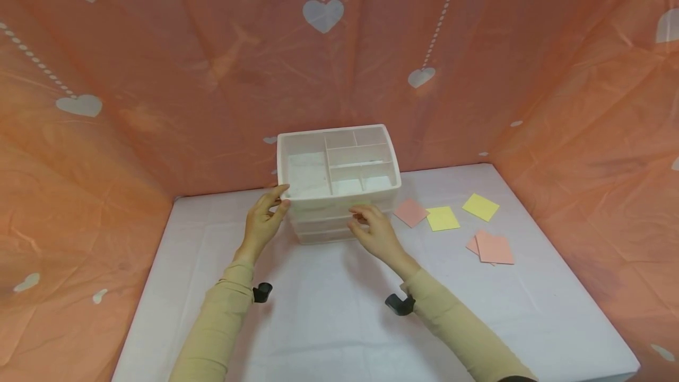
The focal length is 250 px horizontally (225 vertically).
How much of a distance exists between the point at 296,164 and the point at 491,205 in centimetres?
54.5

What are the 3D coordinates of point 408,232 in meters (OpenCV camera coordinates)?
(0.173, 0.123, 0.664)

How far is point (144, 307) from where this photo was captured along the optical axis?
1.774ft

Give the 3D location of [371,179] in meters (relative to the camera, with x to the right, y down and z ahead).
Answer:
(0.060, -0.024, 0.526)

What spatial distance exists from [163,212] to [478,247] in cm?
83.3

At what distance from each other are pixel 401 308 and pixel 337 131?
0.395 metres

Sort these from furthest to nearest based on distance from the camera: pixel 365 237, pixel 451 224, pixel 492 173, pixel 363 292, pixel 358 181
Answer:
pixel 492 173 > pixel 451 224 > pixel 363 292 > pixel 358 181 > pixel 365 237

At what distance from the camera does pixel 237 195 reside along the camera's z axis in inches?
30.46

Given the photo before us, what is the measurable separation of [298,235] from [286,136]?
0.883 ft

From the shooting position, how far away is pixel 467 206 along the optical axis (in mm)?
700

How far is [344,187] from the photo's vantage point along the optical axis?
1.672 ft

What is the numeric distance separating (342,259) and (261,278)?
0.646 ft

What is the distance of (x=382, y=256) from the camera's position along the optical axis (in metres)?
0.432

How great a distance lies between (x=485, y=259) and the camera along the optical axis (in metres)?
0.608

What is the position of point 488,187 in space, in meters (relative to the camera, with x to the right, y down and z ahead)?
(0.431, -0.009, 0.746)

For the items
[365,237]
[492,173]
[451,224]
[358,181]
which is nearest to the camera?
[365,237]

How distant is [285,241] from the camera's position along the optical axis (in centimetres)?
63.2

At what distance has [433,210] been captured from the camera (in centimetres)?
70.1

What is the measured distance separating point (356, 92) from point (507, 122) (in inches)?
16.83

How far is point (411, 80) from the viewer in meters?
0.510

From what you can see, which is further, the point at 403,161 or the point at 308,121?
the point at 403,161

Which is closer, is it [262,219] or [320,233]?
[262,219]
